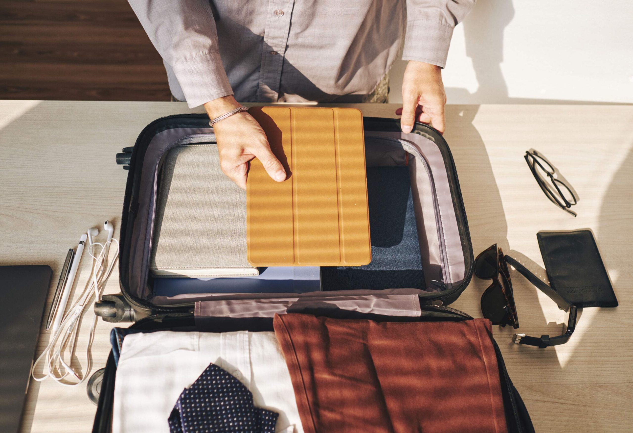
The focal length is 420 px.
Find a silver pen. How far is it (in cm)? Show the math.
Pixel: (60, 287)
Opposite edges: (47, 330), (72, 248)
Size in the image = sqrt((72 - 47)^2 + (330 - 248)^2) = 86 px
Actual size ≈ 14.3 cm
Depth = focal length * actual size / size in the image = 420 * 14.3 / 86 = 69.8 cm
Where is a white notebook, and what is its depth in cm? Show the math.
Pixel: (198, 217)
Opposite edges: (189, 145), (206, 276)
Size in the image = sqrt((206 - 189)^2 + (276 - 145)^2) = 132 px
Actual size ≈ 21.0 cm
Depth = focal length * actual size / size in the image = 420 * 21.0 / 132 = 66.8 cm
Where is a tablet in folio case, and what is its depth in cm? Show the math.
Pixel: (309, 190)
Opposite edges: (305, 265), (314, 108)
Size in the image = sqrt((314 - 305)^2 + (265 - 108)^2) = 157 px
Actual size ≈ 23.6 cm
Depth = focal length * actual size / size in the image = 420 * 23.6 / 157 = 63.1 cm
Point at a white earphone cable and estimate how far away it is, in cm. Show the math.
Pixel: (74, 322)
Opposite edges: (54, 379), (112, 238)
Size in the image = sqrt((112 - 54)^2 + (379 - 238)^2) = 152 px
Actual size ≈ 24.7 cm
Depth = focal length * actual size / size in the image = 420 * 24.7 / 152 = 68.2 cm
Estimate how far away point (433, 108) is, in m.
0.747
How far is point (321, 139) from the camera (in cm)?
65.9
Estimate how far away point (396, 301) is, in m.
0.630
